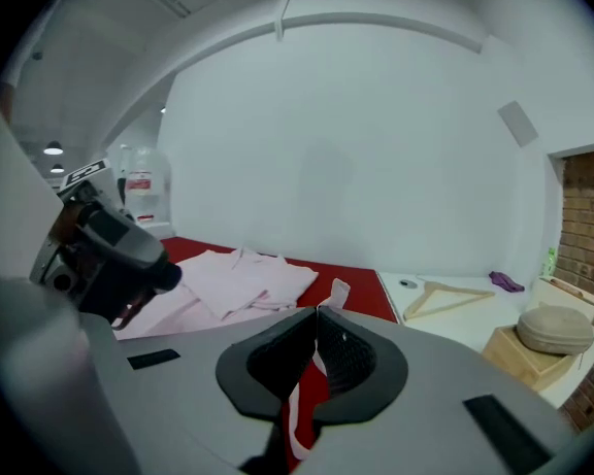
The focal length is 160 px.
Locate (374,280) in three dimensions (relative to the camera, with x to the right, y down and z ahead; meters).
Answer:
(0.268, 0.154, 0.492)

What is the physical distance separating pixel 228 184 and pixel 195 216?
308mm

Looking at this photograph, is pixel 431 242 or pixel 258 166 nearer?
pixel 431 242

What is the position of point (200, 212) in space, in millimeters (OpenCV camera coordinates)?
(-552, -136, 824)

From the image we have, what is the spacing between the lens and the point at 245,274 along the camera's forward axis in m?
0.491

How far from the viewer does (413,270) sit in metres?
0.536

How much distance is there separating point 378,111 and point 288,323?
0.765 meters

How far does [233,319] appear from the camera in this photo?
297 millimetres

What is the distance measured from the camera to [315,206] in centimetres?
62.3

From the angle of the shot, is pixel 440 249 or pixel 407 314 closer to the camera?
pixel 407 314

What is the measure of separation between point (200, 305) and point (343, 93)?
0.899 m

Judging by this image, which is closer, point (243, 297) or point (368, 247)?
point (243, 297)

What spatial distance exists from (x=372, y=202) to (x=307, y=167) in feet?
0.982

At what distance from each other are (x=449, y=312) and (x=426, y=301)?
0.072 m

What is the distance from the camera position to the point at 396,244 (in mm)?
545

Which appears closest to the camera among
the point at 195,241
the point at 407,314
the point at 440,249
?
the point at 407,314

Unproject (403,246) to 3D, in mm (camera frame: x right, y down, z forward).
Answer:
(424, 40, 537)

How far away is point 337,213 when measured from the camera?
0.600m

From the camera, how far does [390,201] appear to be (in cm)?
52.9

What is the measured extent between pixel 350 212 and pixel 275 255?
0.376 meters

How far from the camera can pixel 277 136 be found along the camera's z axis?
2.034 ft

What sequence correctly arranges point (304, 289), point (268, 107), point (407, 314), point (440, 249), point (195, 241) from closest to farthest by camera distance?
1. point (407, 314)
2. point (304, 289)
3. point (440, 249)
4. point (268, 107)
5. point (195, 241)

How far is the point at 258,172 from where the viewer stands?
2.217 ft
